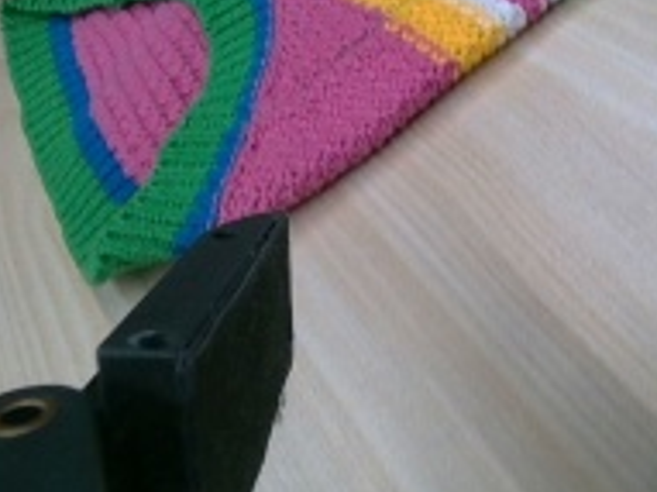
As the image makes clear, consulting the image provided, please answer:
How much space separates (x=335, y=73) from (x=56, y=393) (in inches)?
4.90

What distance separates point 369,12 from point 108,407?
0.455 feet

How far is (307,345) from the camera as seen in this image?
0.528 feet

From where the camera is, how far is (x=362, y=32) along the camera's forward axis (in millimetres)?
183

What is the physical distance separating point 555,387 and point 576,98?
0.064m

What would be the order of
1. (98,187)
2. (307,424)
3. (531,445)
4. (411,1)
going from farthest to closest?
(98,187)
(411,1)
(307,424)
(531,445)

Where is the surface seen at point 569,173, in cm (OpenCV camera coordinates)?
(5.0, -1.5, 14.9)

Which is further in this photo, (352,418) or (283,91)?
(283,91)

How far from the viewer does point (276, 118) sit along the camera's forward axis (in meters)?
0.183

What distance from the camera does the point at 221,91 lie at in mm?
199

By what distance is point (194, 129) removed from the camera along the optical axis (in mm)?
194

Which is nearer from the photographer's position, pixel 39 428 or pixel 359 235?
pixel 39 428

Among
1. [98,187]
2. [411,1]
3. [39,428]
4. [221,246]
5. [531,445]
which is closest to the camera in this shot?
[39,428]

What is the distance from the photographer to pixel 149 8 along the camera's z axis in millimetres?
242

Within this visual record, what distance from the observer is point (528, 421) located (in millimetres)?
131

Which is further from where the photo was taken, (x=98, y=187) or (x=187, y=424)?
(x=98, y=187)

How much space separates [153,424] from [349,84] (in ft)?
0.402

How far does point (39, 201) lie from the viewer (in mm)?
228

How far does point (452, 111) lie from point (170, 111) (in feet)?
0.260

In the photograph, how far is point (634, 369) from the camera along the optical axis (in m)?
0.125

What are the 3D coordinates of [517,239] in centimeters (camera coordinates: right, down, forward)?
(3.9, -0.1, 14.8)

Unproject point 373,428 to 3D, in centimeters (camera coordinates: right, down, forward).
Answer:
(0.9, 3.5, 14.5)

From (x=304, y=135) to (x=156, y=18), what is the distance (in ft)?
0.282
